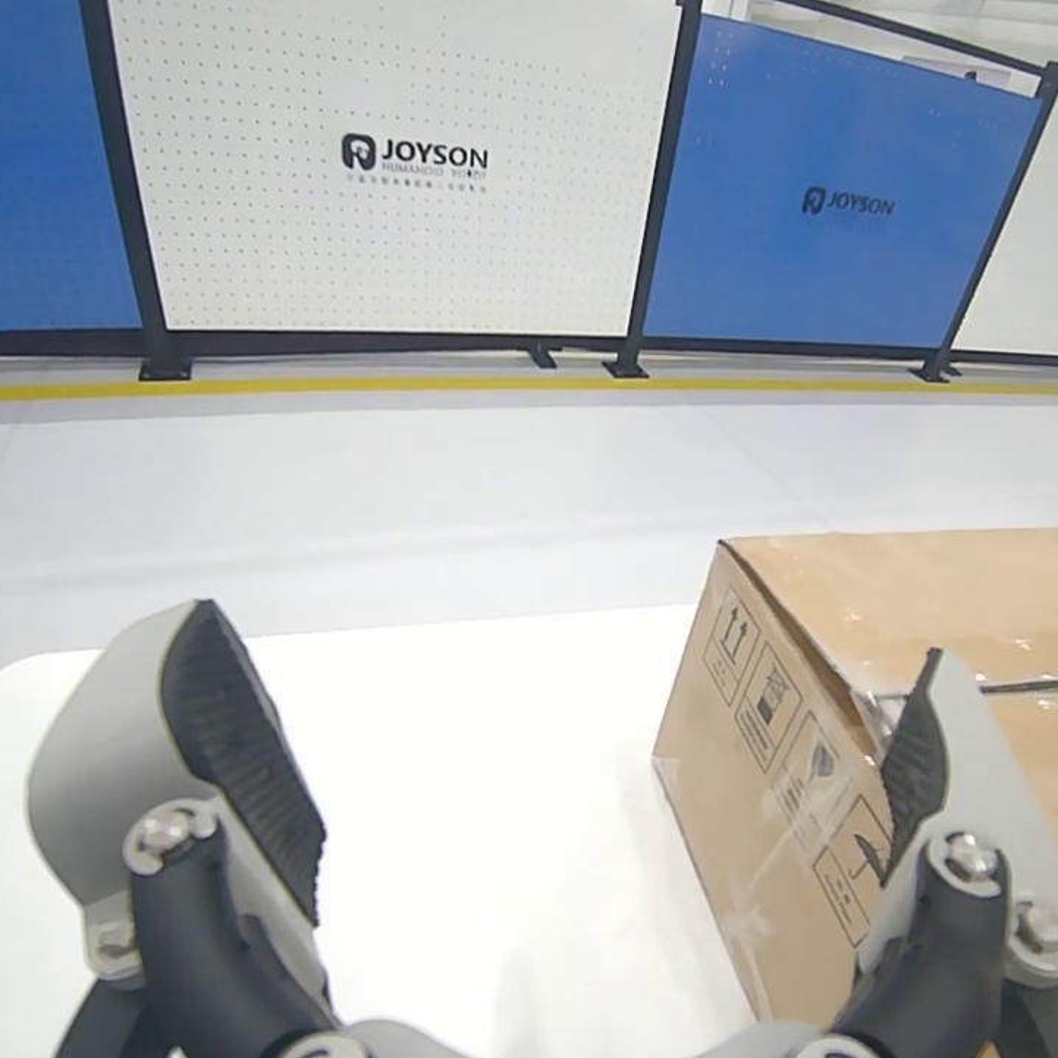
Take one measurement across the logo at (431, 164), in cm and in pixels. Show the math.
Real size: about 40.7 cm
Edge pixels: (341, 155), (486, 170)
Apparent size = sqrt((486 - 341)^2 + (170 - 155)^2) = 146 px
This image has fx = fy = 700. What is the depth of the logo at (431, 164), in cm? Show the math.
Depth = focal length * real size / apparent size = 700 * 40.7 / 146 = 195.1 cm
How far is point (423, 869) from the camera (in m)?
0.357
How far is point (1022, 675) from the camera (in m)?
0.261
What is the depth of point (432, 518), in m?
1.692
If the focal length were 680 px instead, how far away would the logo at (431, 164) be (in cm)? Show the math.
Depth = focal length * real size / apparent size = 680 * 40.7 / 146 = 189.6 cm
